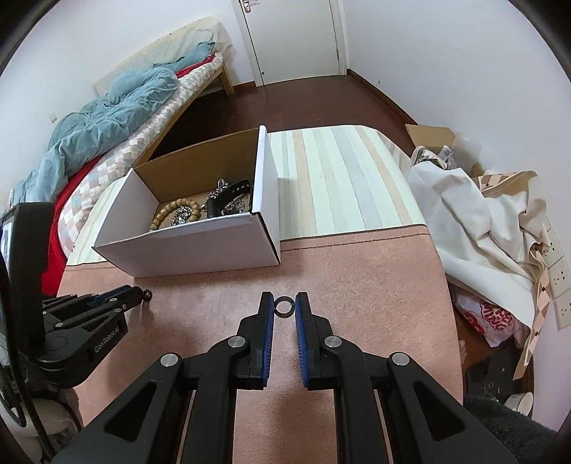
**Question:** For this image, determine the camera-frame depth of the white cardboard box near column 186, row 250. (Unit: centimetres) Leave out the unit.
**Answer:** 16.7

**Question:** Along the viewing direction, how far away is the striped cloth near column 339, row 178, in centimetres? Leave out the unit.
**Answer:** 24.0

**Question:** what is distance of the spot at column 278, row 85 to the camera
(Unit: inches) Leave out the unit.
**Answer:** 68.7

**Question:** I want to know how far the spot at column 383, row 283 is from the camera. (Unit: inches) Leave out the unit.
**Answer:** 6.6

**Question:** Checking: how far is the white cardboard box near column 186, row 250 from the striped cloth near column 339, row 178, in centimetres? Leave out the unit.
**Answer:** 17.9

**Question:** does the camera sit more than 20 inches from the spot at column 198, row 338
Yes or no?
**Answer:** no

